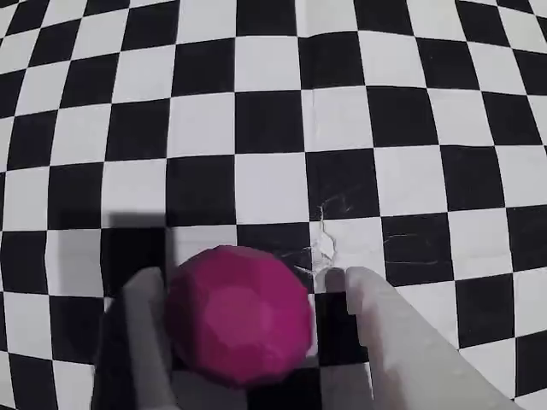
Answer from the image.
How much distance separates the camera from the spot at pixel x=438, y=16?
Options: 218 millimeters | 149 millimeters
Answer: 149 millimeters
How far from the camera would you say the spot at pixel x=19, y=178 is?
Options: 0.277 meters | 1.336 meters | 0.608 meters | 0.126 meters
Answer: 0.126 meters
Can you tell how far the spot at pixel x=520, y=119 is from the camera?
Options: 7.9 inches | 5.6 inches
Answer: 5.6 inches
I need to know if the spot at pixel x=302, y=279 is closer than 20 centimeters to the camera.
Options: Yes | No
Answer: Yes
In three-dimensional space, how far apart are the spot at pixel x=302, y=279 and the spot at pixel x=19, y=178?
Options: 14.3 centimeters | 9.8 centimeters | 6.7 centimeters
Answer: 9.8 centimeters
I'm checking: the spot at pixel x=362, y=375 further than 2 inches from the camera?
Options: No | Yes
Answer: Yes
